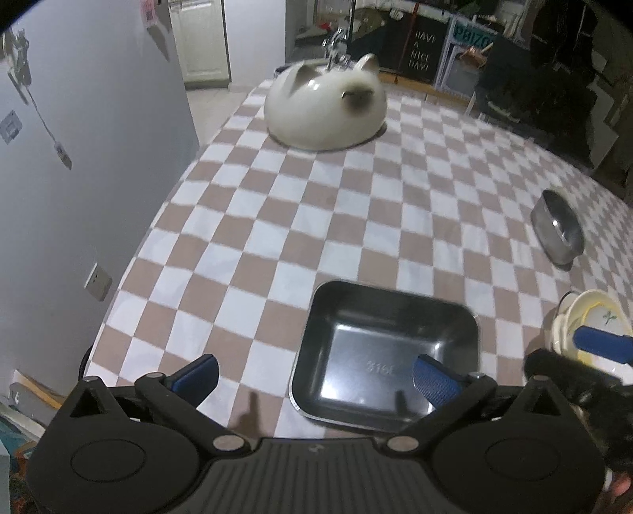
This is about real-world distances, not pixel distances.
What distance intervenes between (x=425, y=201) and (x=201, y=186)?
10.45 inches

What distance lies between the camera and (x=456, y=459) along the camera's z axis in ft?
0.164

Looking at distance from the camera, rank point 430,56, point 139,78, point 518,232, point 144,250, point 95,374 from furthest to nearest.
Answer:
1. point 430,56
2. point 139,78
3. point 518,232
4. point 144,250
5. point 95,374

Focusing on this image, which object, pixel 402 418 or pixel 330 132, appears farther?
pixel 330 132

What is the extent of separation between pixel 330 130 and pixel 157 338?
29.9 centimetres

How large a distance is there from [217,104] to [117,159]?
4.417ft

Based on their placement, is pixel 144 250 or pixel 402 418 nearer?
pixel 402 418

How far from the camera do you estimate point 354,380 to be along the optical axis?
228 millimetres

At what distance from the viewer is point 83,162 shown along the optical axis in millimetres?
537

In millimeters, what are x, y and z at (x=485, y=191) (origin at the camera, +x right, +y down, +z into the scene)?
(239, -135, 351)

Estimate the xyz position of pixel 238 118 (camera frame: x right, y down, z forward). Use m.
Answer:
(-0.117, -0.259, 0.389)

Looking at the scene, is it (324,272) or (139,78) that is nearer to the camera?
(324,272)

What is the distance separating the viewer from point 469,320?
0.204 m

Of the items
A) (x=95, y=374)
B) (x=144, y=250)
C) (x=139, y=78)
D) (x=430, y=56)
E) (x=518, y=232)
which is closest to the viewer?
(x=95, y=374)

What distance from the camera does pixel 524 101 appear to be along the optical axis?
1.140m

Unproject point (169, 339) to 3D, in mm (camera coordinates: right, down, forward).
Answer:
(-125, 44, 232)

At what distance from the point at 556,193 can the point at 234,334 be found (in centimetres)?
47.0

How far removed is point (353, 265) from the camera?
0.912ft

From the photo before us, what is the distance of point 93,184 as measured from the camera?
0.600 meters

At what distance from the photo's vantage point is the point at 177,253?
0.892 ft

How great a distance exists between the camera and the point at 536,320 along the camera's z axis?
265 millimetres

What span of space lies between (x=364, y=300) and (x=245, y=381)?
0.115 m

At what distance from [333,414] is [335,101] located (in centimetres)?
32.5
